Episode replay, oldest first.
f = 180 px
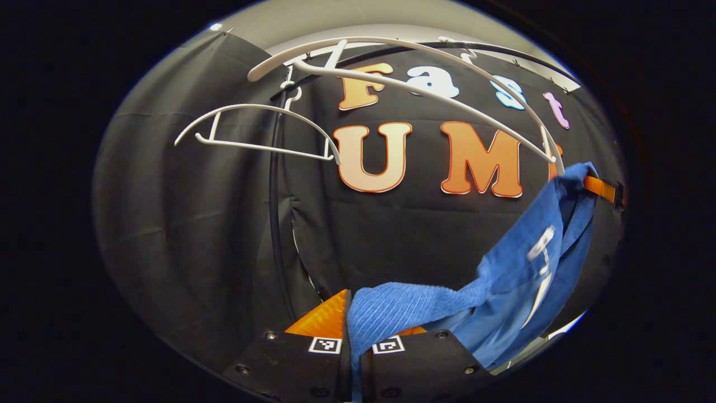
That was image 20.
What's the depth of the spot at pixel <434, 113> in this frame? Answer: approx. 571 mm
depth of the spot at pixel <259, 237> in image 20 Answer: approx. 644 mm
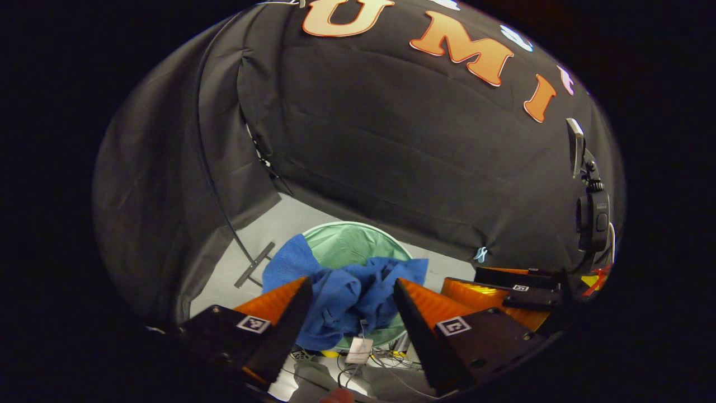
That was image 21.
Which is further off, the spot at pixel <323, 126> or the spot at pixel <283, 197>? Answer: the spot at pixel <283, 197>
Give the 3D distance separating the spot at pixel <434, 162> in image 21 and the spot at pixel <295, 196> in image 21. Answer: approx. 717 mm
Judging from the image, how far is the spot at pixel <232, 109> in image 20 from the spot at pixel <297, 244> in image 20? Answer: approx. 745 mm
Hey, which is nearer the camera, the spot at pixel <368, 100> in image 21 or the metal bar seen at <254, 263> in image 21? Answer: the spot at pixel <368, 100> in image 21
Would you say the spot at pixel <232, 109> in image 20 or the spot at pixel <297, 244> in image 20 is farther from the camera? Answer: the spot at pixel <297, 244> in image 20
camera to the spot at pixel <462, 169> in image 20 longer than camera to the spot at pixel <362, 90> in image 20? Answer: no
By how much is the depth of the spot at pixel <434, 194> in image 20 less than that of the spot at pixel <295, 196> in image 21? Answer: 310 mm
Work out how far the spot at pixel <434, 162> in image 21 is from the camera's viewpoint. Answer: approx. 648 mm
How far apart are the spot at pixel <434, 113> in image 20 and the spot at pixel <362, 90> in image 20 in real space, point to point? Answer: approx. 340 mm
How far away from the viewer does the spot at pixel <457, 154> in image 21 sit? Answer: approx. 597 mm
